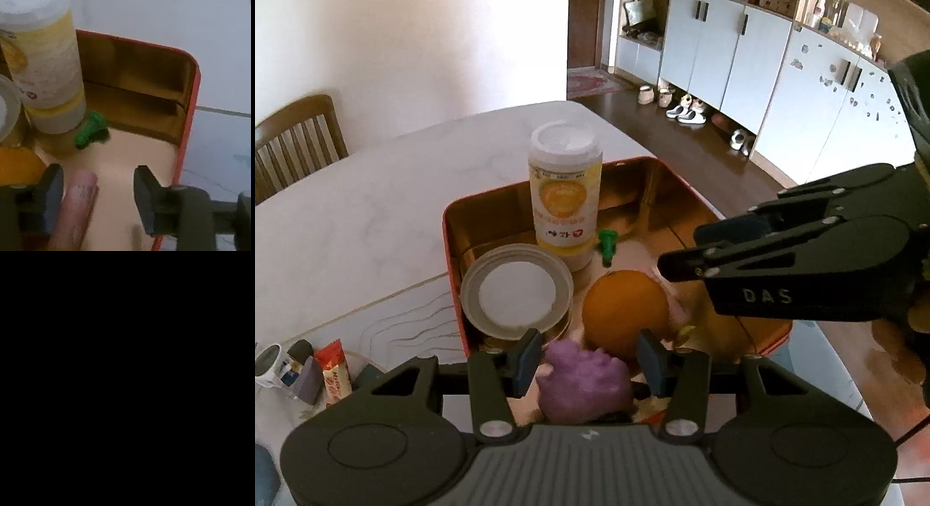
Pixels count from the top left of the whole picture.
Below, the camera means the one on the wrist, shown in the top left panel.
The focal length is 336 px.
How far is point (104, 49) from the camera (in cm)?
23.4
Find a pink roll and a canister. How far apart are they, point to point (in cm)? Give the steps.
Pink roll: pixel (76, 213), depth ≈ 18.9 cm
Canister: pixel (40, 53), depth ≈ 18.0 cm
Offset across the image ≈ 9.4 cm
Depth offset = 18.9 - 18.0 = 0.9 cm
Total distance = √(offset across the image² + depth offset²) = √(9.4² + 0.9²) = 9.4 cm
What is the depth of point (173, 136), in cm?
24.0
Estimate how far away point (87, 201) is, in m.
0.197
